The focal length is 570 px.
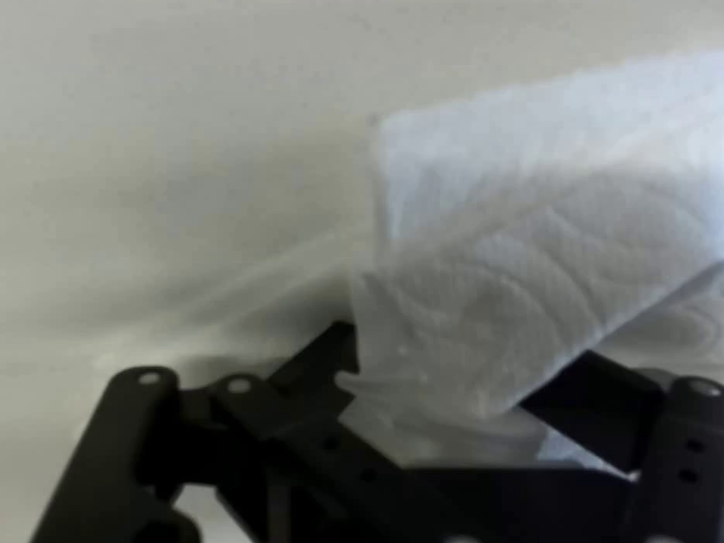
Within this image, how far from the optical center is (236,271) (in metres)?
0.147

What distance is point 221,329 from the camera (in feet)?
0.506

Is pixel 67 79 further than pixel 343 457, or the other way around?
pixel 67 79

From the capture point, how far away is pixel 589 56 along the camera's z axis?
0.133 meters

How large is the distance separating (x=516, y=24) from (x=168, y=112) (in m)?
0.080

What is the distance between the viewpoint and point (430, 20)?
0.410ft

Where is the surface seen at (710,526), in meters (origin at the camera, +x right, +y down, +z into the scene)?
(0.045, 0.033, 0.077)

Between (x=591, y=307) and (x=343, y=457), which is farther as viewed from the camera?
(x=591, y=307)

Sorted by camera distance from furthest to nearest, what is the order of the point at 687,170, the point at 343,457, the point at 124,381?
the point at 687,170 > the point at 124,381 > the point at 343,457

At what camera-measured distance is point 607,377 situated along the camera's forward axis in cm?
13.0

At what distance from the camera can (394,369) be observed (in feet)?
0.472

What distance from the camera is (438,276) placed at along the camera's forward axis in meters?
0.145

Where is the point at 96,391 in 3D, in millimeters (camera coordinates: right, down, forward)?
(-77, 35, 159)

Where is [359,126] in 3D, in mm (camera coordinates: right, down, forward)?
(-1, -34, 134)

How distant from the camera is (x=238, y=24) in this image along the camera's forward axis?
120mm

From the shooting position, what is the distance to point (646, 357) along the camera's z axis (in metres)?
0.156

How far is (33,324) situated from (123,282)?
29mm

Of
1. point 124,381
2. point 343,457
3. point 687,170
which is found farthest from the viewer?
point 687,170

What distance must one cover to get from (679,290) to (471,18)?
0.084 metres

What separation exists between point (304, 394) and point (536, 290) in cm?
6.5

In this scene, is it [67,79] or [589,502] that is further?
[67,79]

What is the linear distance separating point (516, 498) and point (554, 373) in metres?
0.052

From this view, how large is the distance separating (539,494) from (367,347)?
58mm
